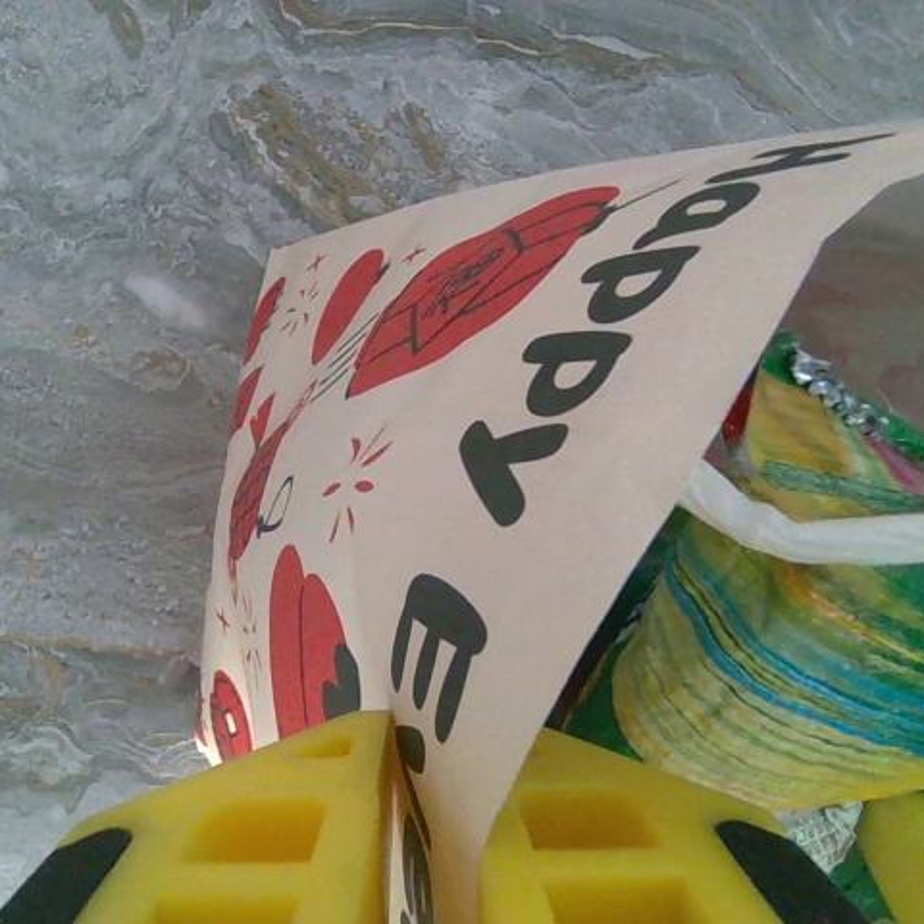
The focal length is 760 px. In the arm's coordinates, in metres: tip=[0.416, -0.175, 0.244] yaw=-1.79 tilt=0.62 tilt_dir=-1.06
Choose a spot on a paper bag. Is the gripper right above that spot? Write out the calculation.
Paper bag: at (493, 376)
Where the gripper would land: (315, 668)
Gap right in the picture ≈ 0.012 m
Gap up in the picture ≈ 0.046 m
Picture right, in the arm's axes = (cos(yaw), sin(yaw)) = (cos(-1.79), sin(-1.79)) = (-0.217, -0.976)
Picture up, in the arm's axes = (-sin(yaw), cos(yaw)) = (0.976, -0.217)
Move = gap right * picture right + gap up * picture up = 0.012 * (-0.217, -0.976) + 0.046 * (0.976, -0.217) = (0.042, -0.022) m
Goal = tip + move = (0.416, -0.175) + (0.042, -0.022) = (0.458, -0.197) m
Distance to move = sqrt(0.042^2 + (-0.022)^2) = 0.047 m
Lined up (within 0.02 m)? 0.047 >= 0.02, so no
